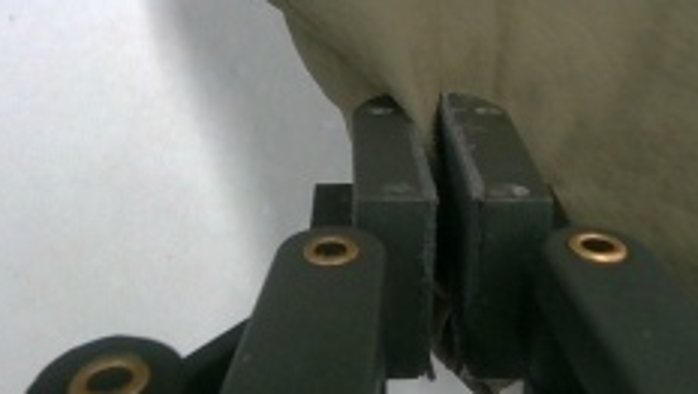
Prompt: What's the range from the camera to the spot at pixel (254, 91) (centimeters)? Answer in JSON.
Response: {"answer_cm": 15.5}

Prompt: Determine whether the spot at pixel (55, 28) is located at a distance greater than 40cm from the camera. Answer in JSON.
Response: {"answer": false}

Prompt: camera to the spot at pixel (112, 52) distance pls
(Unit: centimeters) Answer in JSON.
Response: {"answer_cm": 15.9}

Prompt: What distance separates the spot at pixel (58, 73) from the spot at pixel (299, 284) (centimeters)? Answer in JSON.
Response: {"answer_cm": 11.5}

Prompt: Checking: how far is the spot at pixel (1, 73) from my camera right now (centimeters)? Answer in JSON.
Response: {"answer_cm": 15.5}

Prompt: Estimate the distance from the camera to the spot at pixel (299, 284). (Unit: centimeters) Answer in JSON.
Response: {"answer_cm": 6.8}

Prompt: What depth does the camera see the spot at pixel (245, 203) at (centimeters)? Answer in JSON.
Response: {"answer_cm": 14.4}

